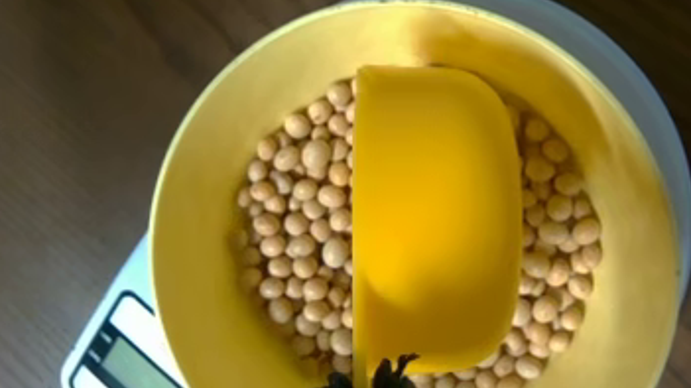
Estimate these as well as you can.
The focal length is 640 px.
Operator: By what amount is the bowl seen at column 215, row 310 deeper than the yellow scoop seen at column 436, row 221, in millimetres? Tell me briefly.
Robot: About 54 mm.
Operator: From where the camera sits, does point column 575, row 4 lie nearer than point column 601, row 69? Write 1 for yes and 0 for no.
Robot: 0
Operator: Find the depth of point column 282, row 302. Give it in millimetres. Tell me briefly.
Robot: 179 mm, roughly.
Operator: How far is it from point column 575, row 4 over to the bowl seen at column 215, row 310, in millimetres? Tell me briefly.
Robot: Best guess: 146 mm.
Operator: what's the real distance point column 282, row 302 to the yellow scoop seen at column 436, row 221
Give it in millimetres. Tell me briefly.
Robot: Roughly 77 mm in a straight line.
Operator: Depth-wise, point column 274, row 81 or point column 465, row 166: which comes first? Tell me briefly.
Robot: Point column 465, row 166, by the look of it.
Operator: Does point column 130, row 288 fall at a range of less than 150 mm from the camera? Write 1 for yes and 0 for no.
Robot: 0
